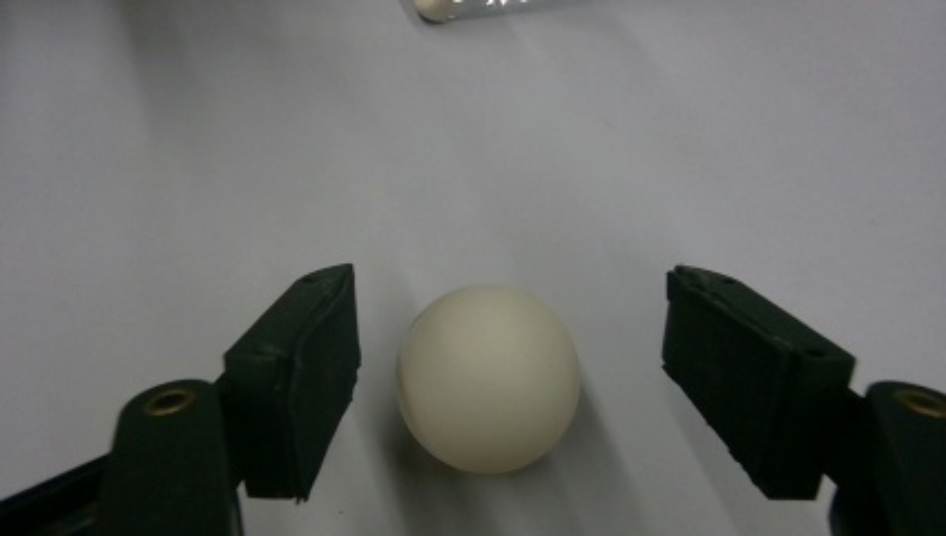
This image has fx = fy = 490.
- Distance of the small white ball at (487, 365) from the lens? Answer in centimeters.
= 9
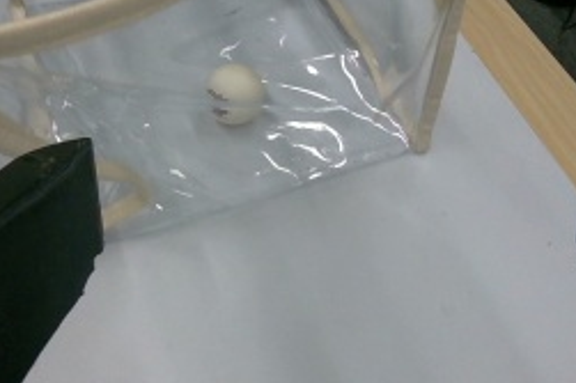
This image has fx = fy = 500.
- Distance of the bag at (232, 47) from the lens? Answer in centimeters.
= 38
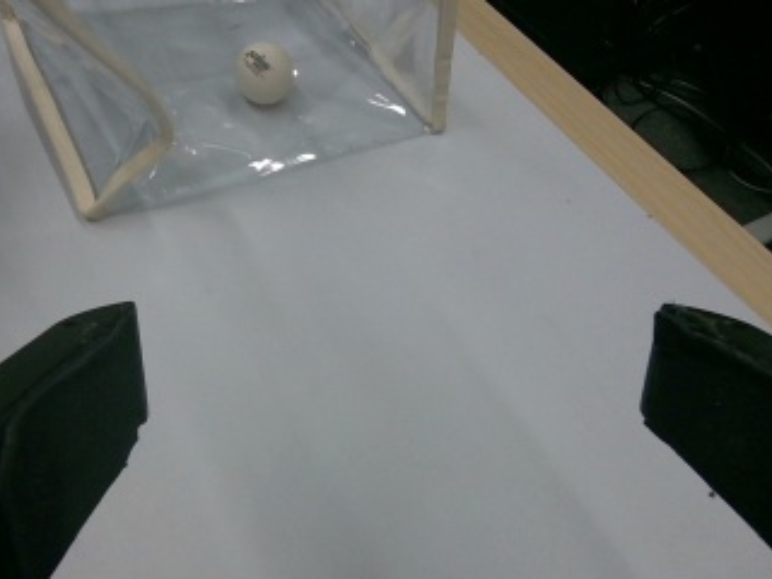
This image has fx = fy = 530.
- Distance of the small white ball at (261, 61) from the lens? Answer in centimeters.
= 36
